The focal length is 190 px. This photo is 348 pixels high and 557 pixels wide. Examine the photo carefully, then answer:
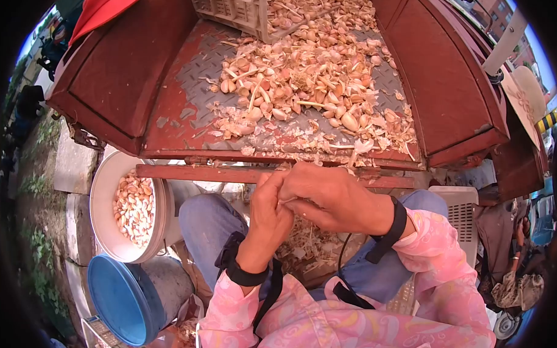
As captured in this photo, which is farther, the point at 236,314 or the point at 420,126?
the point at 420,126

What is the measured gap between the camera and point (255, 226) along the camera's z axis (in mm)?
231

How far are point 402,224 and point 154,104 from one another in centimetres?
49.8

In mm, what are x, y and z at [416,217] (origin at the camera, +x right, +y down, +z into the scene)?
(182, 58, 195)

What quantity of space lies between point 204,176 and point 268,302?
0.282m

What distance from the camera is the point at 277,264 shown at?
406 millimetres

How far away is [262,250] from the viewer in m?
0.223

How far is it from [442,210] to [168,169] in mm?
510

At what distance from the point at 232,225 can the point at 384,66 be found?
554mm

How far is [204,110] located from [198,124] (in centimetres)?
3.2

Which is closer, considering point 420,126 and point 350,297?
point 350,297

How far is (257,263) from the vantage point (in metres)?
0.223

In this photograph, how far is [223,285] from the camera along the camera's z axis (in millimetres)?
228

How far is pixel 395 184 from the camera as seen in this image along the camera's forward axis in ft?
1.141

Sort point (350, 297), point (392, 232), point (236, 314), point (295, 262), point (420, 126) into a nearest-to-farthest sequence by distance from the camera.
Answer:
1. point (392, 232)
2. point (236, 314)
3. point (350, 297)
4. point (420, 126)
5. point (295, 262)

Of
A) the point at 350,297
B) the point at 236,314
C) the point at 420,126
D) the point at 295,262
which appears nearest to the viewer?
the point at 236,314

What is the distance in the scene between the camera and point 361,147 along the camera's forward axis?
0.310 meters

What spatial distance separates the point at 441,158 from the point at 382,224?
0.241 metres

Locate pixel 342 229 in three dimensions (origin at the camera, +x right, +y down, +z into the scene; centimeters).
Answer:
(7.1, 6.1, 19.4)

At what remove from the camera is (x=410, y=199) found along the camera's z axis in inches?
12.07

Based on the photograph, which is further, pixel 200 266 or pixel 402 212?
pixel 200 266

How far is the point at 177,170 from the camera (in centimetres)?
30.1

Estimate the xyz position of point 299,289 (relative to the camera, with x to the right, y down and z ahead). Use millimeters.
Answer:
(43, 248, 346)
